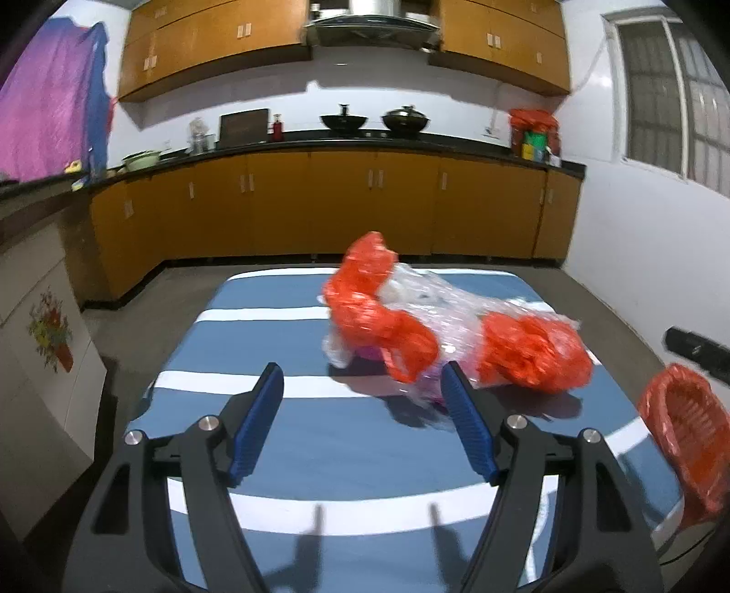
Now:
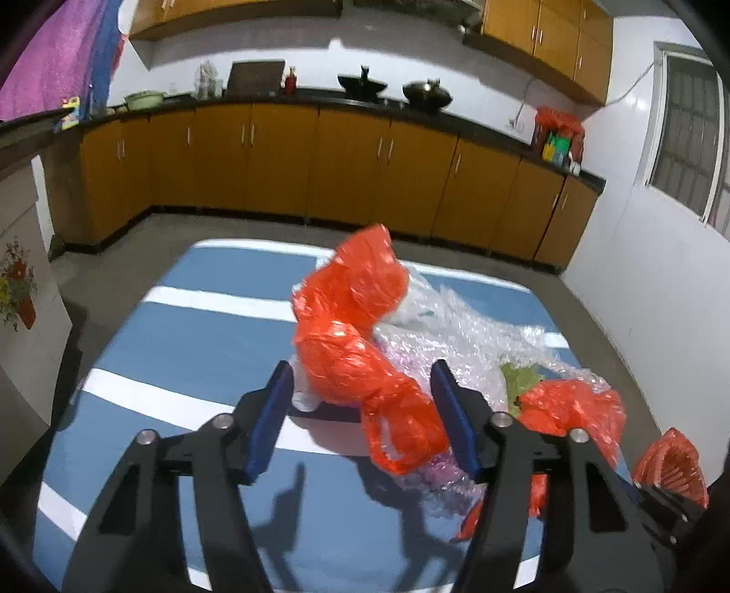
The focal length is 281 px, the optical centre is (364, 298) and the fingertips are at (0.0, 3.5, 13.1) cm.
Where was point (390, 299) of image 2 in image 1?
[386, 270]
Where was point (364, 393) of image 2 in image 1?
[379, 330]
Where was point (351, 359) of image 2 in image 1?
[368, 312]
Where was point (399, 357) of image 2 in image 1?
[400, 308]
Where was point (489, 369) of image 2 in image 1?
[469, 320]
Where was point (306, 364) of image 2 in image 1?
[339, 322]
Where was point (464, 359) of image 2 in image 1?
[448, 314]
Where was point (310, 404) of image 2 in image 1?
[345, 359]
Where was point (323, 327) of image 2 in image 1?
[347, 297]
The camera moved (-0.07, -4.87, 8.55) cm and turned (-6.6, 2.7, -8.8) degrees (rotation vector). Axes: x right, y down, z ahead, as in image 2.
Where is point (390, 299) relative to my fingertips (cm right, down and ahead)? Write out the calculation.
Same point in image 1: (386, 270)
Lens distortion: small
Corrected for the turn = (386, 270) rotated by (6.6, -2.7, 8.8) degrees = (380, 240)
Disparity in y = 240 - 299 = -59 px
Pixels from centre = 240 - 298 = -58 px
Depth = (focal length * move down - pixels from centre * move ahead) / disparity = (281 * (-4.87) - (-58) * 8.55) / (-59) = (-1368.47 - (-495.9)) / (-59) = -872.57 / (-59) = 14.8 cm
Right of the camera = (x - centre x) * depth / focal length = (390 - 364) * 14.8 / 281 = 1.4 cm
Down from the camera = (y - centre y) * depth / focal length = (299 - 298) * 14.8 / 281 = 0.1 cm
Offset = (right, down, depth) - fingertips = (1.4, 0.1, 14.8) - (0.0, 3.5, 13.1) = (1.4, -3.4, 1.7) cm
Would the fingertips close on that exact spot? no
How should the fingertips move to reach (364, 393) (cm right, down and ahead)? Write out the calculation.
Same point in image 1: (379, 330)
Lens distortion: small
Corrected for the turn = (379, 330) rotated by (6.6, -2.7, 8.8) degrees = (363, 298)
Disparity in y = 298 - 393 = -95 px
Pixels from centre = 298 - 298 = 0 px
Depth = (focal length * move down - pixels from centre * move ahead) / disparity = (281 * (-4.87) - 0 * 8.55) / (-95) = (-1368.47 - 0) / (-95) = -1368.47 / (-95) = 14.4 cm
Right of the camera = (x - centre x) * depth / focal length = (364 - 364) * 14.4 / 281 = 0.0 cm
Down from the camera = (y - centre y) * depth / focal length = (393 - 298) * 14.4 / 281 = 4.9 cm
Offset = (right, down, depth) - fingertips = (0.0, 4.9, 14.4) - (0.0, 3.5, 13.1) = (0.0, 1.4, 1.3) cm
Would the fingertips close on that exact spot? no
